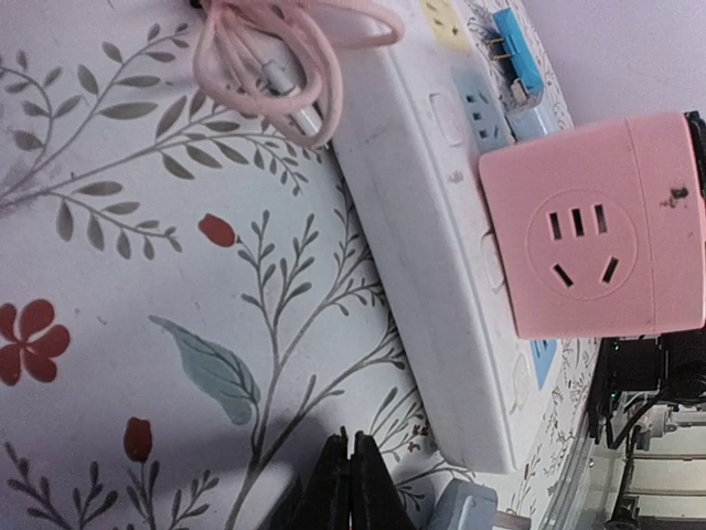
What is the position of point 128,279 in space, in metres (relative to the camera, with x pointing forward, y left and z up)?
(0.067, 0.045, -0.004)

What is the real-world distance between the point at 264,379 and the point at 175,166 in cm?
5.3

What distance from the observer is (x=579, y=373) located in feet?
0.926

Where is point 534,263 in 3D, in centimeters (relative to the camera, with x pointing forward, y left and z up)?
(9.7, -5.2, -0.1)

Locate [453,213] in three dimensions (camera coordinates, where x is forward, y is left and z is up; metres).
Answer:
(0.089, -0.025, 0.011)

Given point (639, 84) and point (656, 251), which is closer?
point (656, 251)

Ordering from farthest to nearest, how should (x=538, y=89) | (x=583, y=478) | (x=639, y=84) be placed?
(x=639, y=84), (x=583, y=478), (x=538, y=89)

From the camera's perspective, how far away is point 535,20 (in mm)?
410

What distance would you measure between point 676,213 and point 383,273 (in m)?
0.082

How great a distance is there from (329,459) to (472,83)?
0.404ft

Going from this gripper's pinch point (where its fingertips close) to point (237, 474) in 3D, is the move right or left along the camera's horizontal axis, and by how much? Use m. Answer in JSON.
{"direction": "left", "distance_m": 0.027}

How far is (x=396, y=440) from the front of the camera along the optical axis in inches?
4.44

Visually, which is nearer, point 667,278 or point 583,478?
point 667,278

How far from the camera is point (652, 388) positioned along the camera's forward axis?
0.305 m

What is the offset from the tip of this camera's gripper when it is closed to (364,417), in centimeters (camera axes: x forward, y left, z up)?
(1.1, -0.4, 0.5)

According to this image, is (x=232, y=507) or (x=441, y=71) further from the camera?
(x=441, y=71)

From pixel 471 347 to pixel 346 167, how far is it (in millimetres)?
59

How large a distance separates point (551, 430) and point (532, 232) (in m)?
0.199

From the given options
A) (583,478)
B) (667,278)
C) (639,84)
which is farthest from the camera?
(639,84)

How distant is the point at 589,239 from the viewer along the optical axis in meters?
0.084

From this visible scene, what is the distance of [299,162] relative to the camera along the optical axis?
0.101 m

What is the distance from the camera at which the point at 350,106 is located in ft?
0.300

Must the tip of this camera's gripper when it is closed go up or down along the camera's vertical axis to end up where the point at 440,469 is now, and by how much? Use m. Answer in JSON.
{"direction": "down", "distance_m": 0.029}

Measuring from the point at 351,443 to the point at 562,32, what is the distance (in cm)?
55.8

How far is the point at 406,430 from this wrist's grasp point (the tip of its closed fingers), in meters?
0.030

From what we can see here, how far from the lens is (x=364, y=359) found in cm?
10.8

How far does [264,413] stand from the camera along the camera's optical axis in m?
0.084
